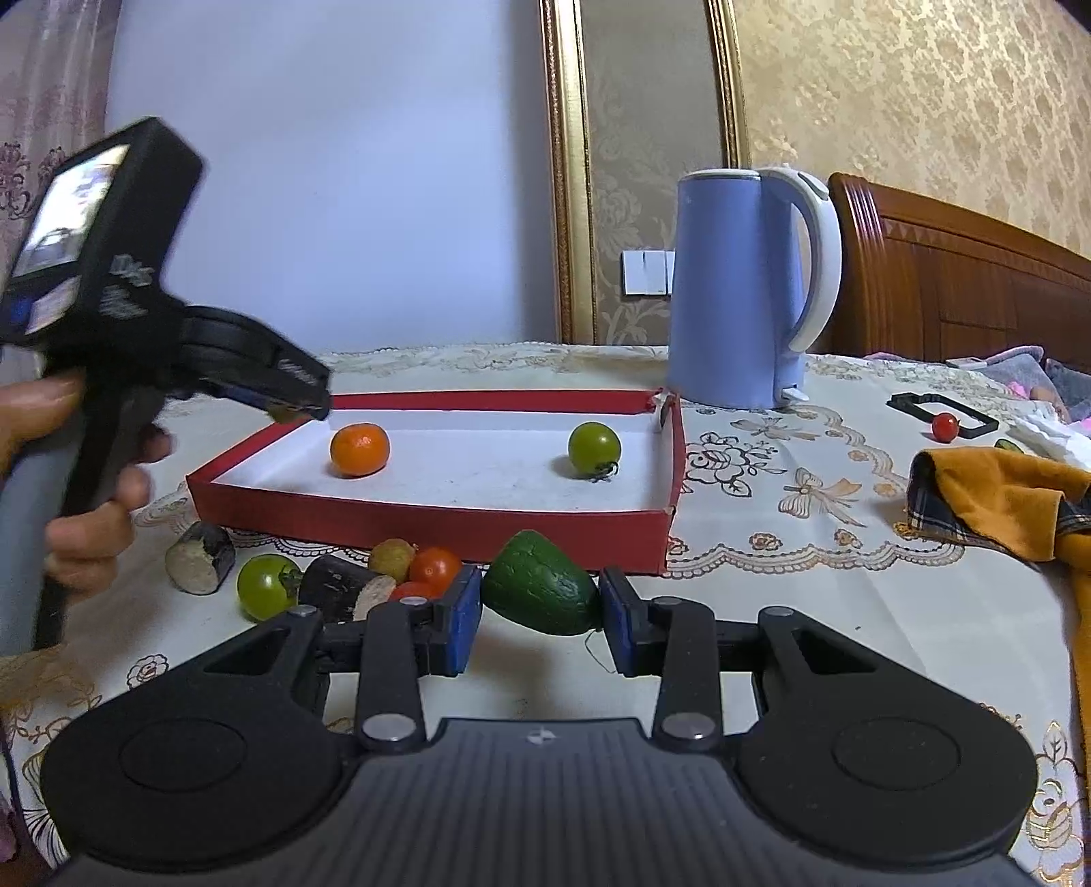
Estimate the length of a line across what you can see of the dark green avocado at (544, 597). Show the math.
True size ≈ 2.2 cm
Opposite edges: (525, 626), (571, 559)
Size in pixels = √((571 − 525)² + (626 − 559)²) = 81 px
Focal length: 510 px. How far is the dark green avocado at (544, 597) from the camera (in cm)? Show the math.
Distance from the camera = focal length × true size / size in pixels = 510 × 2.2 / 81 = 13.9 cm
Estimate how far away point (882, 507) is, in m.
0.273
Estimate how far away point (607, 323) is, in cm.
99.5
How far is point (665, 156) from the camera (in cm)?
86.9
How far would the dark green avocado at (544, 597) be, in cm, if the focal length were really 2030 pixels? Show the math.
Distance from the camera = focal length × true size / size in pixels = 2030 × 2.2 / 81 = 55.1 cm
